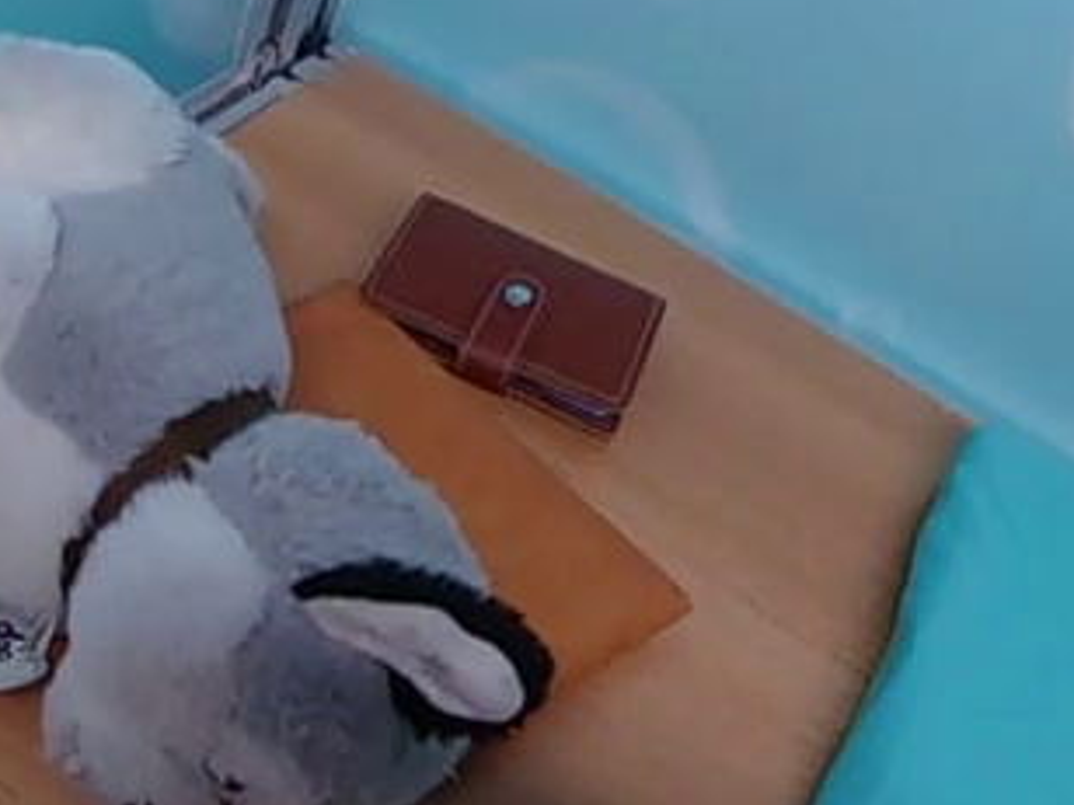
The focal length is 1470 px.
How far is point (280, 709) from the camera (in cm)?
32.4
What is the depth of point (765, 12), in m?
0.632
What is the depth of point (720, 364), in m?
0.597
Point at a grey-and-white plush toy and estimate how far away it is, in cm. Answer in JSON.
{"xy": [57, 430], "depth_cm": 33.3}
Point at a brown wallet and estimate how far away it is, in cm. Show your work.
Position in the image: (552, 332)
Endpoints: (381, 255), (638, 371)
Size in pixels = √((638 − 381)² + (371 − 255)²) = 282 px
Physical size ≈ 10.4 cm
Depth = focal length × physical size ÷ size in pixels = 1470 × 10.4 ÷ 282 = 54.2 cm
